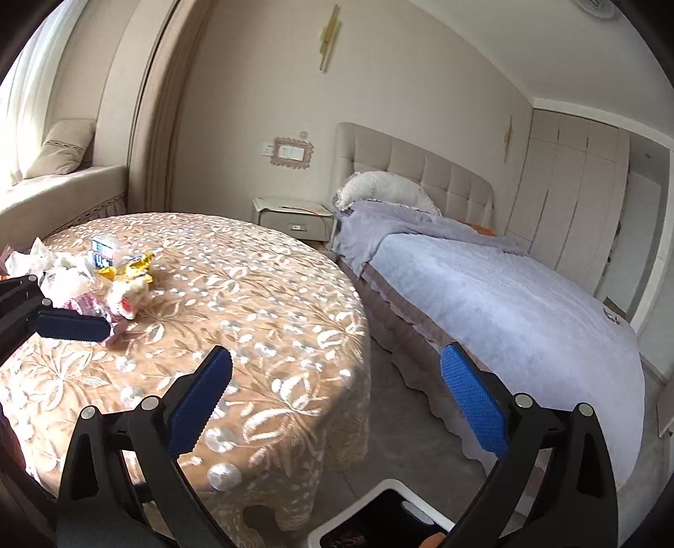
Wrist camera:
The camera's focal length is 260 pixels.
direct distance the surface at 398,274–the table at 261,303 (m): 0.8
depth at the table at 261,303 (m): 0.4
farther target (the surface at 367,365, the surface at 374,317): surface at 374,317
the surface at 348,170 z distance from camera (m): 1.6
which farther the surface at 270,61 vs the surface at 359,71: surface at 359,71
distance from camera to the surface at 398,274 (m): 1.1
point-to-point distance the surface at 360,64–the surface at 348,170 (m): 0.9
